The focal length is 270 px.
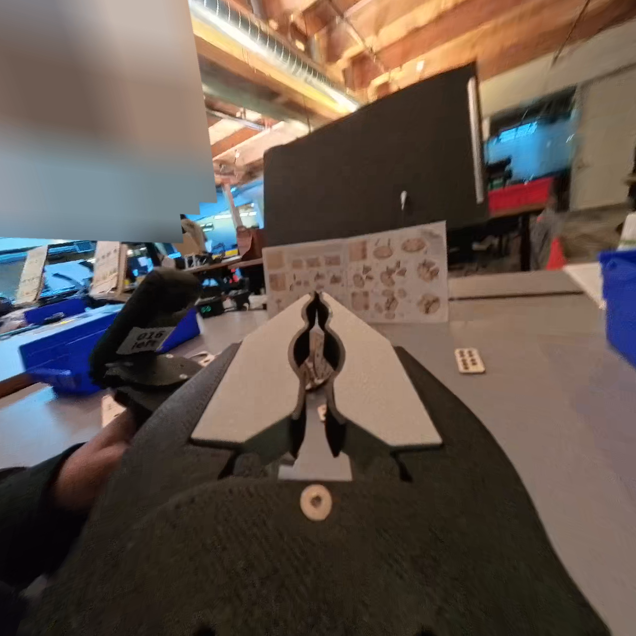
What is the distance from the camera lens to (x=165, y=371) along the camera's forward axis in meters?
0.22

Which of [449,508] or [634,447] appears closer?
[449,508]

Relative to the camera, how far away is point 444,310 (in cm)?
44.9

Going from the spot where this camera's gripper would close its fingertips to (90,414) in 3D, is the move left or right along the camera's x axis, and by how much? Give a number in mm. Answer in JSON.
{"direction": "left", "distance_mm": 352}

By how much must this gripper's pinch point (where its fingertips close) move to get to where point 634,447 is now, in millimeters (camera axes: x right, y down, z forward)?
(223, 105, 35)

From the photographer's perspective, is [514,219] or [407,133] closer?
[407,133]

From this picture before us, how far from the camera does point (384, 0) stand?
3.29 meters

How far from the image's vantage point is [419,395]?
0.08 m

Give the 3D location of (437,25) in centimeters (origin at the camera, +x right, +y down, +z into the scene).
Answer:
(183.7, -449.6, 409.4)

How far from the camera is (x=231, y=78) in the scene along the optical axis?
3.02m

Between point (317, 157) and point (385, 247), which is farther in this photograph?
point (317, 157)

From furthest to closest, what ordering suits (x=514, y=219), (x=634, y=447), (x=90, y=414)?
(x=514, y=219)
(x=90, y=414)
(x=634, y=447)

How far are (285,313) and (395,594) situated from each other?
3.47 inches

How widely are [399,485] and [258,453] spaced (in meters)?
0.03

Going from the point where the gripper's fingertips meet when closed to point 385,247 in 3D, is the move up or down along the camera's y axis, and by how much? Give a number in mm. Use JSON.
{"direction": "up", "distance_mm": 114}

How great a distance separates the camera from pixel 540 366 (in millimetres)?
289

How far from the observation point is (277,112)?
3.87 metres

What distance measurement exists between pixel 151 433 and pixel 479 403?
282mm

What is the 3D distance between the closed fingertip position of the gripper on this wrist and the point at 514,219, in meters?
1.89

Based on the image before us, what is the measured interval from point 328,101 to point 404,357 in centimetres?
535.2

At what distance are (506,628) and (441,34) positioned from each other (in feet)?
20.67

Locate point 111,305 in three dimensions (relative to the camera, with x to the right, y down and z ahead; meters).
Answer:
(-1.273, -0.076, 1.642)

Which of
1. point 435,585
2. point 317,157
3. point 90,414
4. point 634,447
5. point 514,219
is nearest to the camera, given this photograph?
point 435,585

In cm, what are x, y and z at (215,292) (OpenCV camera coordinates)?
(-34.3, -8.4, 89.7)

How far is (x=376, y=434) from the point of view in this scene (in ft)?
0.22

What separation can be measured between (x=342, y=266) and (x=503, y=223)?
1.57 meters

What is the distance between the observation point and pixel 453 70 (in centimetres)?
46.3
